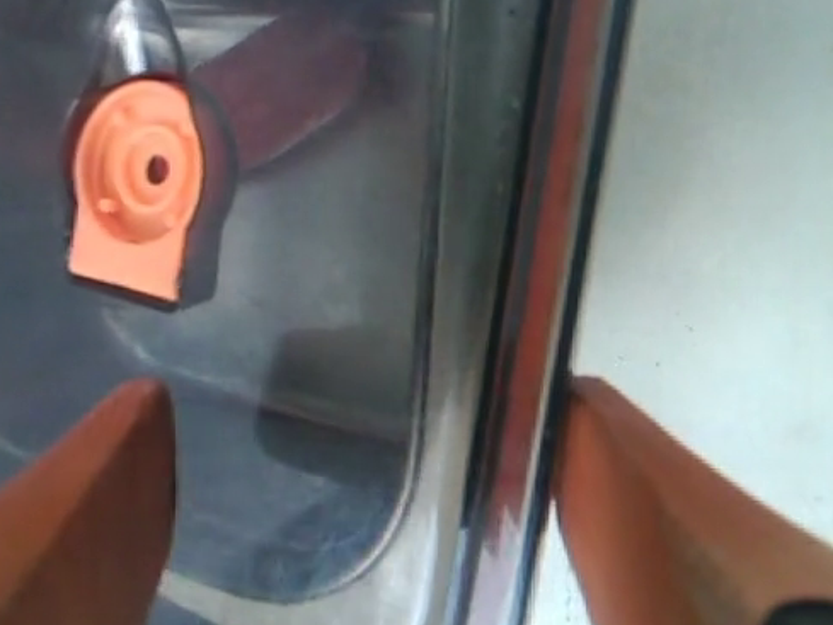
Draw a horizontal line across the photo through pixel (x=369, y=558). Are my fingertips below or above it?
Above.
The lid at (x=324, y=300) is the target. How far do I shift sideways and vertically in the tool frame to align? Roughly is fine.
1 cm left, then 2 cm down.
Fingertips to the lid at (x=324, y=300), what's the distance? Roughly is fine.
9 cm.
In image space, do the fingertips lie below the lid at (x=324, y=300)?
Yes.
